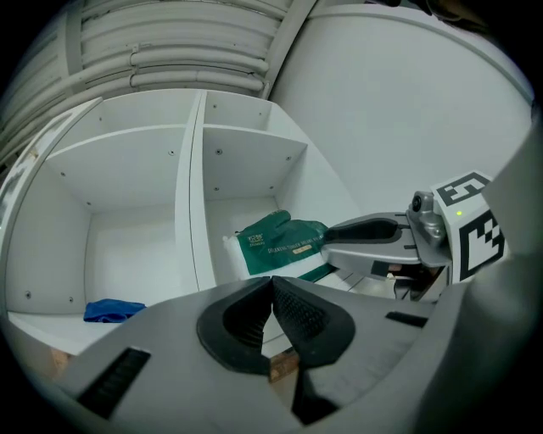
In this picture, how far from the camera is pixel (168,230)? Reply in plain English. The distance from the camera to pixel (168,230) is 28.2 centimeters.
In this picture, how far from the camera is pixel (254,175)? Reply in plain English. The distance from the camera to pixel (254,175) is 35.3 centimeters.
In this picture, how far from the camera is pixel (309,276)? Reply in plain English. The distance from the camera to pixel (309,276) is 12.9 centimeters.
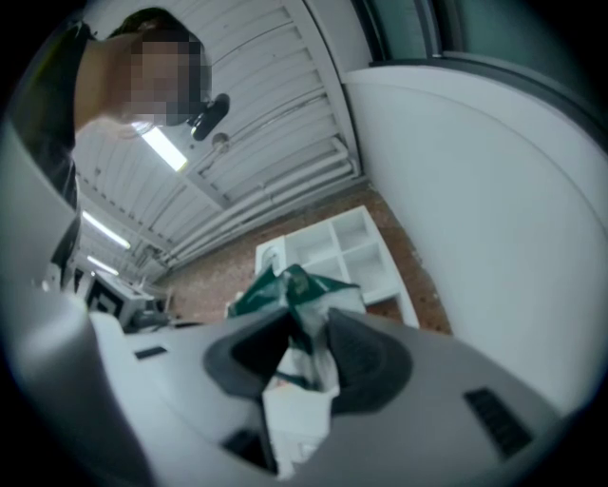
In this picture, how far from the camera is pixel (354,169)? Reply in plain English. The distance from the camera to pixel (354,169) is 139.4 centimeters.
In this picture, how far from the camera is pixel (194,204)? Reply in plain English. The distance from the camera to pixel (194,204) is 180.4 centimeters.
In this picture, how far from the camera is pixel (438,202)? Reply in plain English. The distance from the camera to pixel (438,202) is 57.1 centimeters.
